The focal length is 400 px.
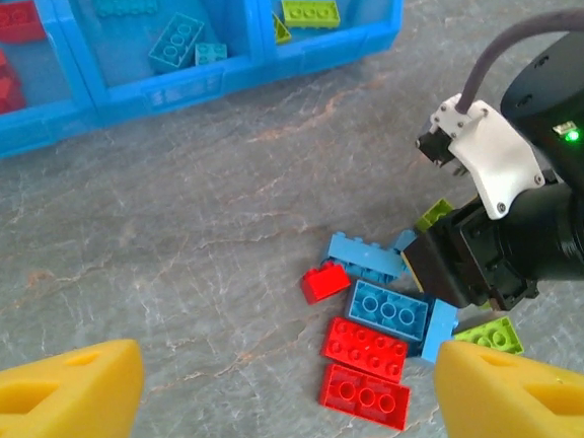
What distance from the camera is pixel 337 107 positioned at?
0.424m

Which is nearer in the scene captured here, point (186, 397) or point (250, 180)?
point (186, 397)

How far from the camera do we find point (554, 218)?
21.4 cm

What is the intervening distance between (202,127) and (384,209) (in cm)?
19.6

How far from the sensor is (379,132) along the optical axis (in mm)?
422

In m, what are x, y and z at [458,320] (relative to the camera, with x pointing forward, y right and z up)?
(0.360, 0.149, -0.091)

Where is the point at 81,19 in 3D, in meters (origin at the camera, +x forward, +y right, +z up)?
(0.383, -0.209, 0.198)

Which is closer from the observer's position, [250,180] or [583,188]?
[583,188]

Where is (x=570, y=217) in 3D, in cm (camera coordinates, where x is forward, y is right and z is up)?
(20.6, 14.3, 0.1)

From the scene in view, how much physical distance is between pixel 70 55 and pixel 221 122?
14.4 centimetres

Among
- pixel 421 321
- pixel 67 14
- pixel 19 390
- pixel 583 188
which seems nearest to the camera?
pixel 19 390

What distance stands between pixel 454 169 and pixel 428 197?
145mm

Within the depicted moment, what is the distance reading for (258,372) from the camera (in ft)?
1.046

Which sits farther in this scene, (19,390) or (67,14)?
(67,14)

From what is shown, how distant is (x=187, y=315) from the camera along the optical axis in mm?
325

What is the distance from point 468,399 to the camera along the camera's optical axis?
0.262 ft

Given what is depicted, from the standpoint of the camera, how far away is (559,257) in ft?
0.703

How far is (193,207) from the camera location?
359 mm

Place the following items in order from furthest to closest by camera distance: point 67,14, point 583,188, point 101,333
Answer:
1. point 101,333
2. point 67,14
3. point 583,188

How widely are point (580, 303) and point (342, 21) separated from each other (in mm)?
390

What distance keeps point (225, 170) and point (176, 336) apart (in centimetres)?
15.4

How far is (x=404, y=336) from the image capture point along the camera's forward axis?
1.063ft

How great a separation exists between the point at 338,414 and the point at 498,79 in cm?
41.7
